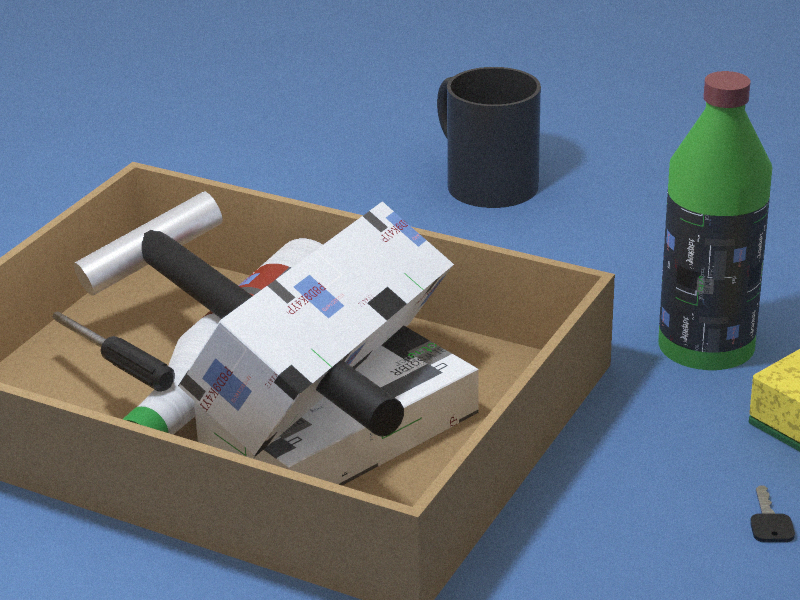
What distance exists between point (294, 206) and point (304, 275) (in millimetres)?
192

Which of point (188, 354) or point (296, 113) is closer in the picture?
point (188, 354)

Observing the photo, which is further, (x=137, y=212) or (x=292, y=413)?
(x=137, y=212)

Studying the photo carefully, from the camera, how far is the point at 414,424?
120.9cm

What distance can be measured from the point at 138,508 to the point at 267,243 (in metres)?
0.304

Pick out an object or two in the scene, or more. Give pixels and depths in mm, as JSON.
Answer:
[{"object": "key", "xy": [770, 521], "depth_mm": 1144}, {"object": "screwdriver", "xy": [125, 356], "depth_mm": 1215}]

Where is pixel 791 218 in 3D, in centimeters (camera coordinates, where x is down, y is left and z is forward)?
(-6.6, -31.6, 148.2)

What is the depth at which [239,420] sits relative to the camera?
1.136 meters

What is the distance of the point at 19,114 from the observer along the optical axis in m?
1.678

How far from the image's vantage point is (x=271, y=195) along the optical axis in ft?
4.507

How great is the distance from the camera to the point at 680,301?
1279mm

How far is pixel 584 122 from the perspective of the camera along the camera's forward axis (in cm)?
164.0

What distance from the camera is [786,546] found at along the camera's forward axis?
1.128 m

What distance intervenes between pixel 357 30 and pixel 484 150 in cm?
39.4

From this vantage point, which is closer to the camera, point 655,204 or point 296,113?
point 655,204

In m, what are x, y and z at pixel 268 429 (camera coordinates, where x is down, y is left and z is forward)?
(0.079, 0.081, 1.127)

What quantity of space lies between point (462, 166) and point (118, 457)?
47.5 cm

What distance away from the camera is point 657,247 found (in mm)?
1446
